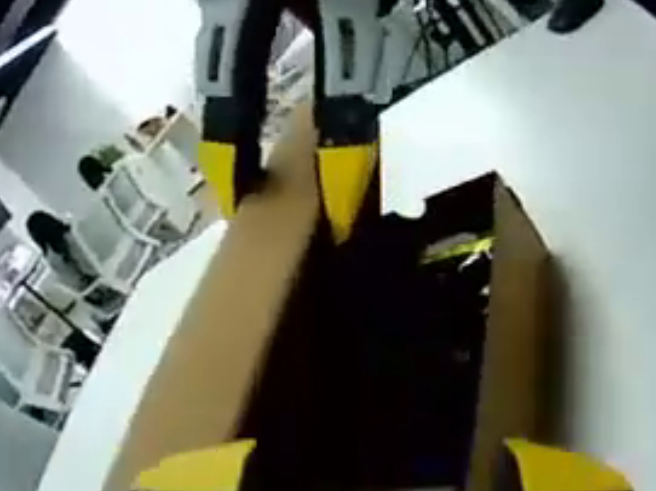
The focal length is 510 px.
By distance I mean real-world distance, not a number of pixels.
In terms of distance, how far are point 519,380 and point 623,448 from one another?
0.251ft

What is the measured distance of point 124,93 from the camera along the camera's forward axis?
496.8 centimetres

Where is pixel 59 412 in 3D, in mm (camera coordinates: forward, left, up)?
(2208, 1356, -838)

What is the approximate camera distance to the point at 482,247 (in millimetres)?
349

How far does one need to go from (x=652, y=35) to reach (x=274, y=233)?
520 millimetres

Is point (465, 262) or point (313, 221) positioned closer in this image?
point (313, 221)

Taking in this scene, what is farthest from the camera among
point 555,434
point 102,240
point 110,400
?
point 102,240

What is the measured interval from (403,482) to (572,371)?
0.133 meters

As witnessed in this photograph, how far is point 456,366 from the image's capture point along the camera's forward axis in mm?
300

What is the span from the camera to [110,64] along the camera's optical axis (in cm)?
478.4

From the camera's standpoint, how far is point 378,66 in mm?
208

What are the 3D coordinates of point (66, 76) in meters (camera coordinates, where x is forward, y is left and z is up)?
(4.802, 2.871, 1.789)

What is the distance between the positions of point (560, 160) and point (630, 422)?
279mm

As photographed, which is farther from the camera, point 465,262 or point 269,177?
point 465,262

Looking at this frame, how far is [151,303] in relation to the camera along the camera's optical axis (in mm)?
1026

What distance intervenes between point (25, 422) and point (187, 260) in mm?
522

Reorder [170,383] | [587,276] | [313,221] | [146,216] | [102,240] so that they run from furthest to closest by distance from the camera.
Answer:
[146,216], [102,240], [587,276], [313,221], [170,383]

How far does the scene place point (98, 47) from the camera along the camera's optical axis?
183.90 inches

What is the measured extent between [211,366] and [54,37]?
5.701 meters

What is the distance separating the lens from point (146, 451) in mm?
165

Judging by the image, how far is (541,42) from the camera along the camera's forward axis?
644 millimetres

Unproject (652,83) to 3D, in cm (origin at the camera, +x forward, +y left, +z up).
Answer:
(41.7, -32.3, 16.1)
